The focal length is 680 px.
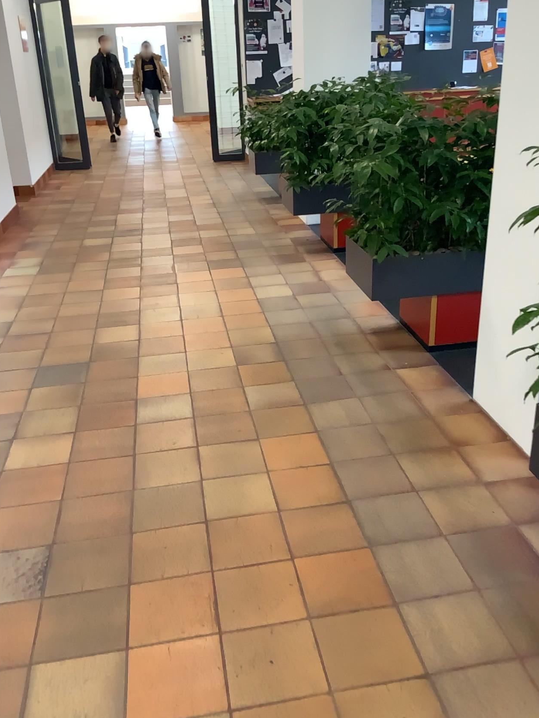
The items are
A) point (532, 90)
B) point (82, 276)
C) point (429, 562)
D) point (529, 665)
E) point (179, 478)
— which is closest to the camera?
point (529, 665)

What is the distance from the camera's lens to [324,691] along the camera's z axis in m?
1.73

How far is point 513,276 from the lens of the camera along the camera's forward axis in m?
2.47

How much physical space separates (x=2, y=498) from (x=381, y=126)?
2242 millimetres

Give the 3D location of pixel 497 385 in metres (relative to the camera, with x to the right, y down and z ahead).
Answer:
(0.93, 0.11, 2.80)

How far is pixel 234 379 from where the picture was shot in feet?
11.0

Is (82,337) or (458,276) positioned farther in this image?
(82,337)

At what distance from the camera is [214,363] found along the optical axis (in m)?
3.53

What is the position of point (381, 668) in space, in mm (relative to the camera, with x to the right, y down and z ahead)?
(287, 791, 1777)

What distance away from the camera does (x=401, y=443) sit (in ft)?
9.05

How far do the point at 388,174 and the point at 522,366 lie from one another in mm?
1068

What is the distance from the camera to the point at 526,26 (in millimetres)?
2244

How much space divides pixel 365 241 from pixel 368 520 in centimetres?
142

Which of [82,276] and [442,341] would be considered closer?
[442,341]

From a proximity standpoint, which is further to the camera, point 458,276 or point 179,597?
point 458,276

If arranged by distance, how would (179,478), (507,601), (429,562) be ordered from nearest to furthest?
(507,601) → (429,562) → (179,478)

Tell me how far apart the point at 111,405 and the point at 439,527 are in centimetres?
160

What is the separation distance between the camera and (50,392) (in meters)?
3.32

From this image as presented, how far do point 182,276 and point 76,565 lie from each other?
292 centimetres

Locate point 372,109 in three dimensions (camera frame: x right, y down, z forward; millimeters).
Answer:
(496, -1206, 3259)

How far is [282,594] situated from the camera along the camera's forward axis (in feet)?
6.69

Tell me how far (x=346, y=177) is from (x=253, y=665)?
231 cm

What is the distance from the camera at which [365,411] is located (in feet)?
9.90
